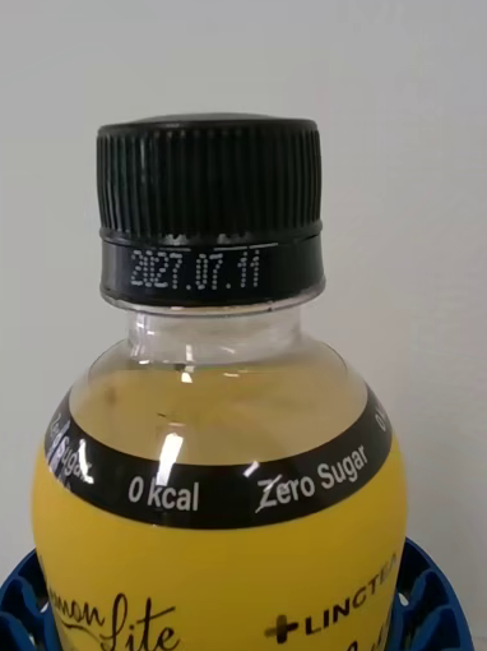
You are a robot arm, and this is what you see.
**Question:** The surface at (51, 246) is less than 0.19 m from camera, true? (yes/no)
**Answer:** no

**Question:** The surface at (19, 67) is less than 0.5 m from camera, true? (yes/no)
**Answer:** yes

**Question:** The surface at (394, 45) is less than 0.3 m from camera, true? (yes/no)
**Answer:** yes

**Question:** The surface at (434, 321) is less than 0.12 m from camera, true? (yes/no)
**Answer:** no

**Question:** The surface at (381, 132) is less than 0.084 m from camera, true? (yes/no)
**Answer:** no

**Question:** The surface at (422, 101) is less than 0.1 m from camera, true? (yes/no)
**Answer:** no

